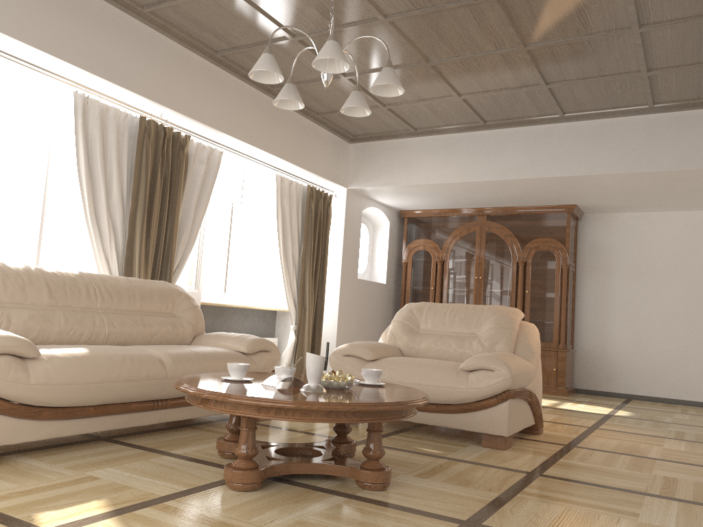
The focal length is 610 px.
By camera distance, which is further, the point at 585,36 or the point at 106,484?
the point at 585,36

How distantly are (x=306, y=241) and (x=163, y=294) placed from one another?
2.83m

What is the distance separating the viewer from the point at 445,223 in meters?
8.23

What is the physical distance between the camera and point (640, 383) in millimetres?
7346

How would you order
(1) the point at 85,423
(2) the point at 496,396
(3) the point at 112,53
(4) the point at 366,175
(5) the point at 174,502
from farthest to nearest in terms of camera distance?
(4) the point at 366,175
(3) the point at 112,53
(2) the point at 496,396
(1) the point at 85,423
(5) the point at 174,502

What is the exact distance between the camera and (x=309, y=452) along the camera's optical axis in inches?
114

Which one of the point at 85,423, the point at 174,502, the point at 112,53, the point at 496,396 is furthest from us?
the point at 112,53

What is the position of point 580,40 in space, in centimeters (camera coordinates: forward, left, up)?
(449, -169, 165)

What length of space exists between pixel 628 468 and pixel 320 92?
4229 millimetres

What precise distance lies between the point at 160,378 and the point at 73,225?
8.68ft

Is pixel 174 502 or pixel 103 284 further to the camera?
pixel 103 284

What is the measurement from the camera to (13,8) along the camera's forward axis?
148 inches

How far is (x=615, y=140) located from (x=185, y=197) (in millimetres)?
4112

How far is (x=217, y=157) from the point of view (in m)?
5.62

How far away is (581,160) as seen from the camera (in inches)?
238

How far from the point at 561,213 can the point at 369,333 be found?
2.82 metres

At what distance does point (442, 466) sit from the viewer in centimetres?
308

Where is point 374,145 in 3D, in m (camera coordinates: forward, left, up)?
(7.24, -0.27, 1.41)

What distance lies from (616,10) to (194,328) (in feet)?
11.8

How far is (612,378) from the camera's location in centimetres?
750

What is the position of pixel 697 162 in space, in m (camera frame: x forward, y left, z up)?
(5.54, -3.15, 0.92)

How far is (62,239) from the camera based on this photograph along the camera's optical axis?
17.2ft

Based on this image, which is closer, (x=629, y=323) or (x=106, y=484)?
(x=106, y=484)
